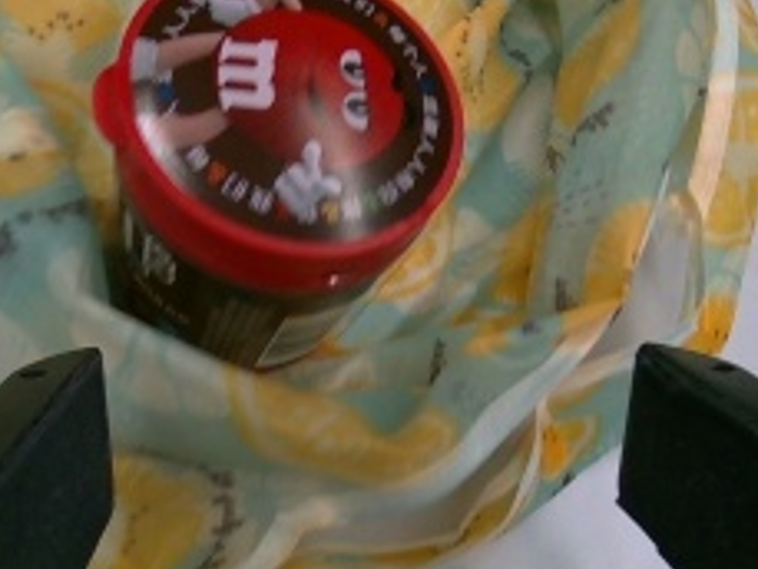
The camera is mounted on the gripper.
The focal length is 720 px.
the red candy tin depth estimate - 12.7 cm
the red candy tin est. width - 7.7 cm
